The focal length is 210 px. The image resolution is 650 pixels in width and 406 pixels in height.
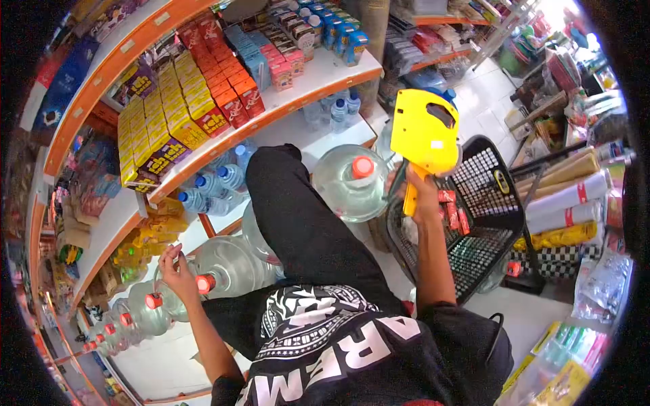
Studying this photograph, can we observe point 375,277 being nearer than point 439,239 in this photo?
No

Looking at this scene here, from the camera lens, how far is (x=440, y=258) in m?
0.330

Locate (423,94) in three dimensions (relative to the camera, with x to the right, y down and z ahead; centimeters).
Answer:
(17.4, -19.3, 29.1)

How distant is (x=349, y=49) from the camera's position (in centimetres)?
47.3

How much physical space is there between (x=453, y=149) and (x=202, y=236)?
1.013m

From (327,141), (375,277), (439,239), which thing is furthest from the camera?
(327,141)

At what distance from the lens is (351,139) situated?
0.935m

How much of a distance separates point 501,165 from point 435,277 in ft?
1.932

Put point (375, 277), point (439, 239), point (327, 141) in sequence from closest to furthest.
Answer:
point (439, 239), point (375, 277), point (327, 141)

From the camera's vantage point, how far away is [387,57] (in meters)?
0.738

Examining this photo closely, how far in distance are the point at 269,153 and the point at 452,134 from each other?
39.5 centimetres

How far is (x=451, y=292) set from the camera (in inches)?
12.45

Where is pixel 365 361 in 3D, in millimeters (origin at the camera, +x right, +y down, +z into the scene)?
(45, 163, 169)

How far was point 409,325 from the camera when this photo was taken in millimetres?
187

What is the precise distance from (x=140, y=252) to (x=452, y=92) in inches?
64.12

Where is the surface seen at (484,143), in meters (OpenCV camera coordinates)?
(0.599, -0.232, 0.566)

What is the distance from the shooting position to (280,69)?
0.457 metres

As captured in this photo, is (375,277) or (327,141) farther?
(327,141)

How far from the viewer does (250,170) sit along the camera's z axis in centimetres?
45.6

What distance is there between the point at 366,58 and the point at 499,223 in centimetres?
84.1

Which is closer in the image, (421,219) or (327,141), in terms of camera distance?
(421,219)

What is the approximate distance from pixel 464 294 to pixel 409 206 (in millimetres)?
461

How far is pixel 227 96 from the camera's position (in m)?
0.397
